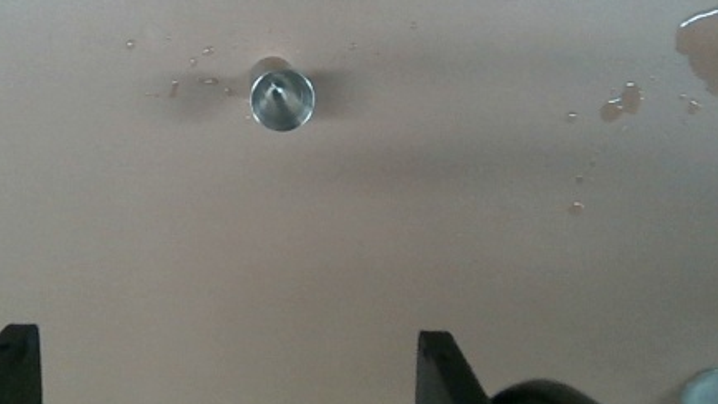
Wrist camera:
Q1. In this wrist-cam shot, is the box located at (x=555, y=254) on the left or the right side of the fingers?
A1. box not visible

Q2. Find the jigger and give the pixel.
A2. (x=280, y=98)

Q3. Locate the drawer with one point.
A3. not found

